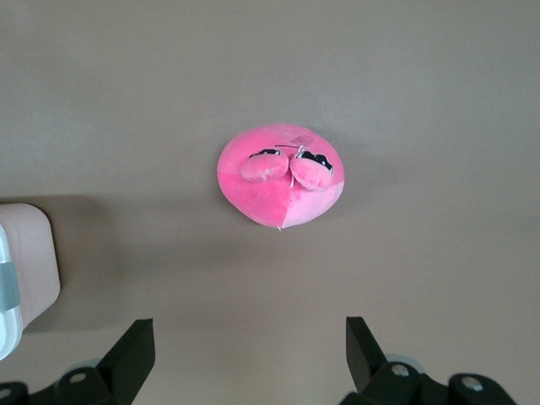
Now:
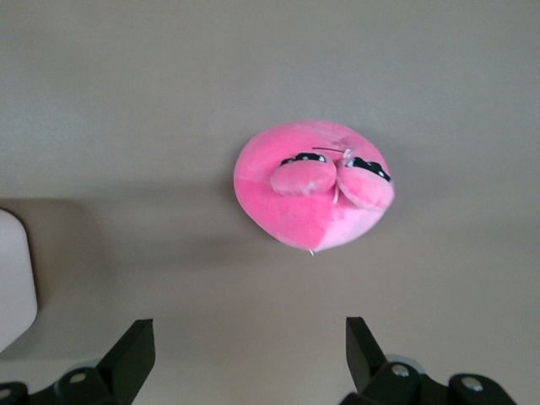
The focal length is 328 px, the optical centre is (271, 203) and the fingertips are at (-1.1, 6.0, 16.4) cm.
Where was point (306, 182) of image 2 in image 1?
[263, 169]
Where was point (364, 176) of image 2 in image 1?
[308, 165]
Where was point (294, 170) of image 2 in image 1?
[255, 162]
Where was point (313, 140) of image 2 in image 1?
[276, 139]
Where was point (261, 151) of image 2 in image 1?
[236, 149]
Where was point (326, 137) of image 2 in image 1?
[287, 137]
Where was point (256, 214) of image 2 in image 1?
[234, 199]
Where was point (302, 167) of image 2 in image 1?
[261, 159]
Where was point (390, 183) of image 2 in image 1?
[330, 170]
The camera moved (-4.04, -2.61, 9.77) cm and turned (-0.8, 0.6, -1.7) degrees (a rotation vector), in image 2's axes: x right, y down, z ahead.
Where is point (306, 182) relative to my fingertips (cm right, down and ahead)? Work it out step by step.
Match in image 1: (263, 169)
Lens distortion: small
Without the rotation = (263, 169) rotated by (0.8, -0.6, 1.7) degrees = (261, 164)
Shift in x = 261 - 306 = -45 px
Pixels from centre = 261 - 271 = -10 px
Depth = (focal length * move right - pixels from centre * move ahead) / shift = (328 * (-4.04) - (-10) * 9.77) / (-45) = (-1325.12 - (-97.7)) / (-45) = -1227.42 / (-45) = 27.3 cm
Right of the camera = (x - centre x) * depth / focal length = (306 - 271) * 27.3 / 328 = 2.9 cm
Down from the camera = (y - centre y) * depth / focal length = (182 - 203) * 27.3 / 328 = -1.7 cm
Offset = (right, down, depth) - fingertips = (2.9, -1.7, 27.3) - (-1.1, 6.0, 16.4) = (4.0, -7.7, 10.9) cm
Between the fingers? no
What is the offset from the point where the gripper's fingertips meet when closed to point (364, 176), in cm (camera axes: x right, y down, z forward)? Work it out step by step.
Match in image 1: (308, 165)
Lens distortion: small
Without the rotation = (308, 165) rotated by (0.8, -0.6, 1.7) degrees = (306, 161)
Shift in x = 306 - 364 = -58 px
Pixels from centre = 306 - 271 = 35 px
Depth = (focal length * move right - pixels from centre * move ahead) / shift = (328 * (-4.04) - 35 * 9.77) / (-58) = (-1325.12 - 341.95) / (-58) = -1667.07 / (-58) = 28.7 cm
Right of the camera = (x - centre x) * depth / focal length = (364 - 271) * 28.7 / 328 = 8.1 cm
Down from the camera = (y - centre y) * depth / focal length = (176 - 203) * 28.7 / 328 = -2.4 cm
Offset = (right, down, depth) - fingertips = (8.1, -2.4, 28.7) - (-1.1, 6.0, 16.4) = (9.2, -8.4, 12.3) cm
Between the fingers? no
